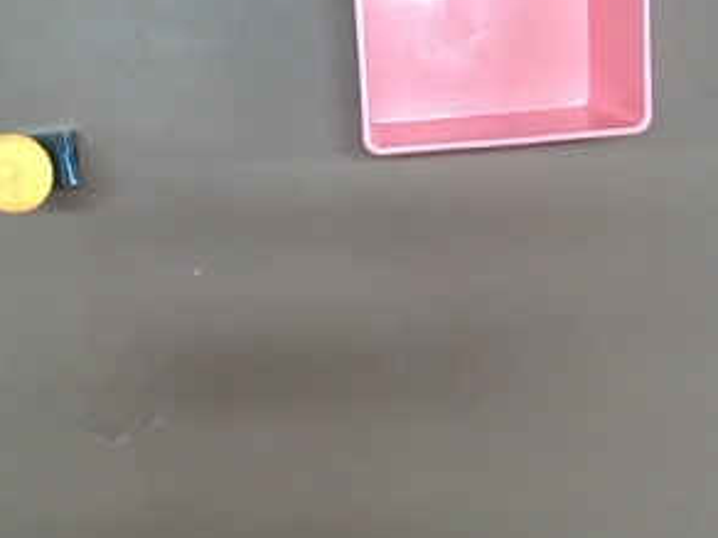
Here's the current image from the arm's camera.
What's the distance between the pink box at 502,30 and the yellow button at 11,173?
276 mm.
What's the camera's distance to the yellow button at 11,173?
454 mm.
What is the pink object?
An open plastic box
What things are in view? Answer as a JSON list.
["pink box", "yellow disc on a dark block", "grey-brown surface"]
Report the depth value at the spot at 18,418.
560 mm.
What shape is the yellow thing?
It is round, like a disc, and partly cut off by the photo's edge.
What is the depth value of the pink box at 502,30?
535 mm.
